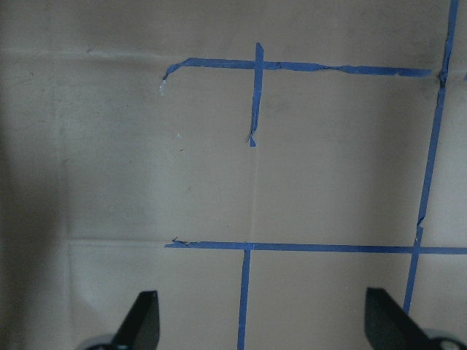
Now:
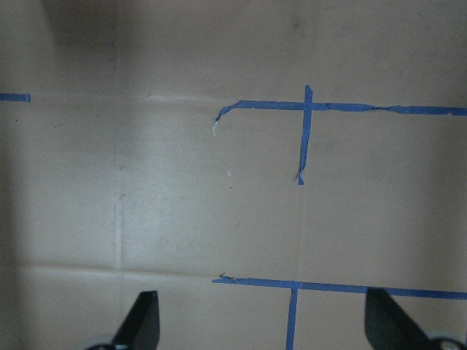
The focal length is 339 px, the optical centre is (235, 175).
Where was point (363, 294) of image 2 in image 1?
[314, 252]
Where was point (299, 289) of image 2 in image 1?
[252, 250]
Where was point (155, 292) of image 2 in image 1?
[106, 260]
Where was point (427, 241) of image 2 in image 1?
[374, 200]
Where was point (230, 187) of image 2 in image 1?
[181, 149]
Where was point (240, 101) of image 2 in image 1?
[188, 59]
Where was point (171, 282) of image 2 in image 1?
[122, 249]
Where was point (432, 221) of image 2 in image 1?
[378, 180]
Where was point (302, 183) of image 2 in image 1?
[254, 145]
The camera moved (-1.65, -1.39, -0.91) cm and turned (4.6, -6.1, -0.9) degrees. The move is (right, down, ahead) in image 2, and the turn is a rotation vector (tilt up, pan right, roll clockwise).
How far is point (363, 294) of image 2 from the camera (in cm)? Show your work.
Same point in image 1: (314, 252)
Lens distortion: small
With the camera's turn undone = (314, 252) rotated by (-4.6, 6.1, 0.9) degrees = (354, 286)
Disparity in x = 354 - 363 = -9 px, too small to triangulate
Depth ~ 45.8 cm
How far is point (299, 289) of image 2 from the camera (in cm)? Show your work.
Same point in image 1: (252, 250)
Lens distortion: small
With the camera's turn undone = (252, 250) rotated by (-4.6, 6.1, 0.9) degrees = (288, 281)
Disparity in x = 288 - 299 = -11 px
Pixels from centre = 288 - 235 = 53 px
Depth = (focal length * move right - pixels from centre * move ahead) / disparity = (339 * (-1.65) - 53 * (-0.91)) / (-11) = (-559.35 - (-48.23)) / (-11) = -511.12 / (-11) = 46.5 cm
